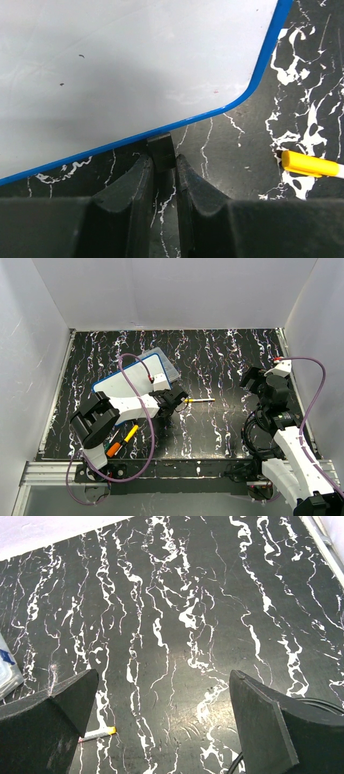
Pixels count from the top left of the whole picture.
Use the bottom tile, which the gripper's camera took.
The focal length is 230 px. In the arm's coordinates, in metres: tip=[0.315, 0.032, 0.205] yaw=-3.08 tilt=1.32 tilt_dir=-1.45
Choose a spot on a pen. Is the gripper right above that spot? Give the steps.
Pen: at (98, 734)
Going straight down, the gripper lands at: (200, 718)
Offset right in the image ≈ -0.146 m
Offset up in the image ≈ -0.016 m
Image right, in the arm's axes = (cos(yaw), sin(yaw)) = (cos(-3.08), sin(-3.08)) = (-0.998, -0.062)
Image up, in the arm's axes = (-sin(yaw), cos(yaw)) = (0.062, -0.998)
Move = offset right × image right + offset up × image up = -0.146 × (-0.998, -0.062) + (-0.016) × (0.062, -0.998) = (0.145, 0.025) m
New position = tip + move = (0.315, 0.032) + (0.145, 0.025) = (0.460, 0.057) m
Distance to move = √(0.145² + 0.025²) = 0.147 m
Lined up (within 0.02 m)? 0.147 ≥ 0.02, so no
